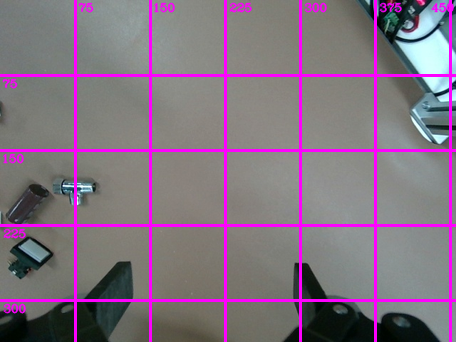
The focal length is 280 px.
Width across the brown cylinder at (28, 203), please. 2.8 centimetres
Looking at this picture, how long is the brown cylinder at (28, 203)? 6.8 centimetres
